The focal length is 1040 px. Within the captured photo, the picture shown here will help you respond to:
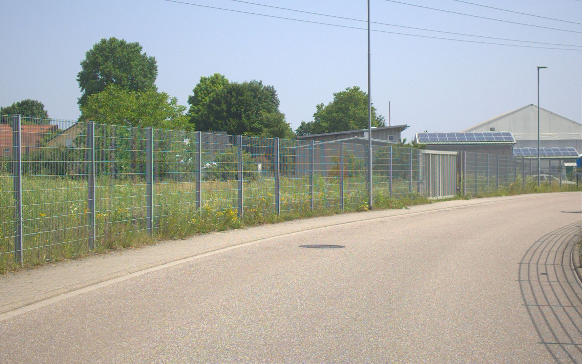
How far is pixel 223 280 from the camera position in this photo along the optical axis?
13.4 metres

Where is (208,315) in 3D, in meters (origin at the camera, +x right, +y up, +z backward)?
(-0.80, -1.35, -10.29)

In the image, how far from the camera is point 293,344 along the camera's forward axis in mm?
8757

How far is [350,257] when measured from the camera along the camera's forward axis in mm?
16716

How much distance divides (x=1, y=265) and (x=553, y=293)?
6.86m

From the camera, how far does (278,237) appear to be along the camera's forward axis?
2064 centimetres

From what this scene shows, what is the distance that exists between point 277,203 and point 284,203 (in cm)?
68

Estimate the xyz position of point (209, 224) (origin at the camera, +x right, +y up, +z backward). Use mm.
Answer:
(-1624, -942, -21173)

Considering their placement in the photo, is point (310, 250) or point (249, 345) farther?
point (310, 250)

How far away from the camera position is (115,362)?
789 cm

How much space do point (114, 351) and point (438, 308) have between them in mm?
4114

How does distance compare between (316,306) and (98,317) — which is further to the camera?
(316,306)

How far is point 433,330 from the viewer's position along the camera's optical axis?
9.55 meters

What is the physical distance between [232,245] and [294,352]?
33.7ft

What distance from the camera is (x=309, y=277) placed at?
1387 cm

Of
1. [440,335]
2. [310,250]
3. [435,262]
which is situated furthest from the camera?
[310,250]

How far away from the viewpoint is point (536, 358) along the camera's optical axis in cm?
829

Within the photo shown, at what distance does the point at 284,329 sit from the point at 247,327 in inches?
13.2

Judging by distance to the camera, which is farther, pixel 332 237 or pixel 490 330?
pixel 332 237

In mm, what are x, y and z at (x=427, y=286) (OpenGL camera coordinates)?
(1744, -1354, -13113)

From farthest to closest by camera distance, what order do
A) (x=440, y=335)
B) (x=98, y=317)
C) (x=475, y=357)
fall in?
(x=98, y=317)
(x=440, y=335)
(x=475, y=357)

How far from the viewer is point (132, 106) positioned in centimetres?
6857

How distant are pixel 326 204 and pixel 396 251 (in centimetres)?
1079
